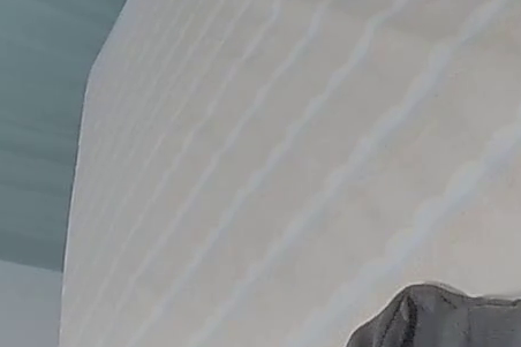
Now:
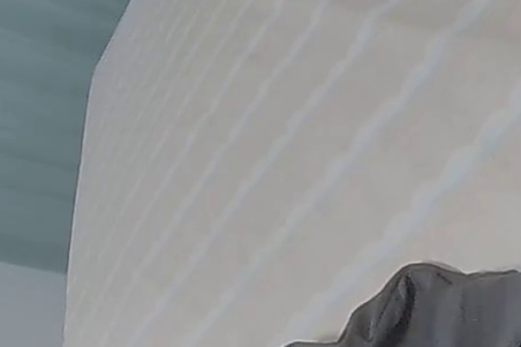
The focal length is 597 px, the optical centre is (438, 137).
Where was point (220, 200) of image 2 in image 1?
[217, 208]
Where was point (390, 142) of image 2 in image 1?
[391, 156]
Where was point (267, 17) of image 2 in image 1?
[265, 21]
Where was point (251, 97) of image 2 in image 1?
[249, 103]
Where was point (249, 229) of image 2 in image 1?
[246, 240]
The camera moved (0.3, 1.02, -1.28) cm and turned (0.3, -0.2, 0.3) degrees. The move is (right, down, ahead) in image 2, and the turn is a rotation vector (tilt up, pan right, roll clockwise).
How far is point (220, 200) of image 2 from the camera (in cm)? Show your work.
In image 1: (217, 208)
Lens distortion: too large to triangulate
Depth ≈ 53.5 cm
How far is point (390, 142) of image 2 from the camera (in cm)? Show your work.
In image 1: (391, 156)
Lens distortion: small
With the camera's turn undone = (391, 156) rotated by (-0.3, 0.2, -0.3) degrees = (393, 159)
Disparity in y = 159 − 142 = 17 px
Pixels from centre = 159 − 137 = 22 px
Depth = (focal length × move down − pixels from centre × move ahead) / disparity = (597 × 1.02 − 22 × (-1.28)) / 17 = (608.94 − (-28.16)) / 17 = 637.1 / 17 = 37.5 cm
